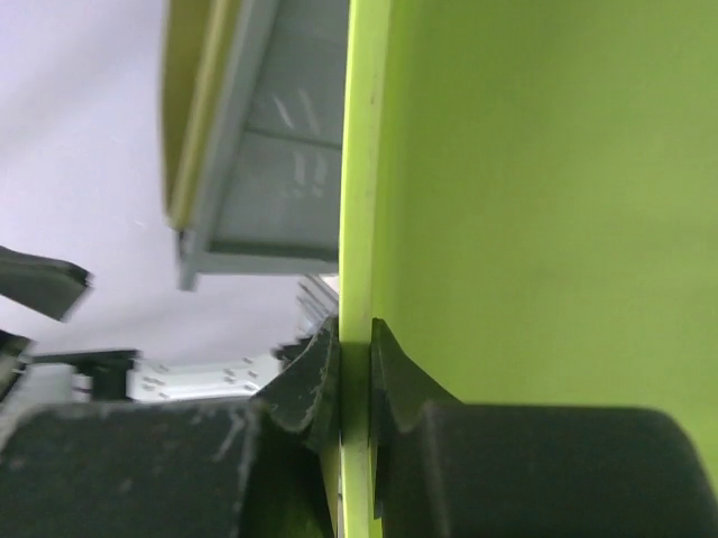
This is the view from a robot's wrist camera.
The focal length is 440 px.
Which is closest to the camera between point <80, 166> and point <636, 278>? point <636, 278>
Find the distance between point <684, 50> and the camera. ~14.9 cm
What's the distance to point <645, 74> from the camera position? ~15.0 cm
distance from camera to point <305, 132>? ~31.2 cm
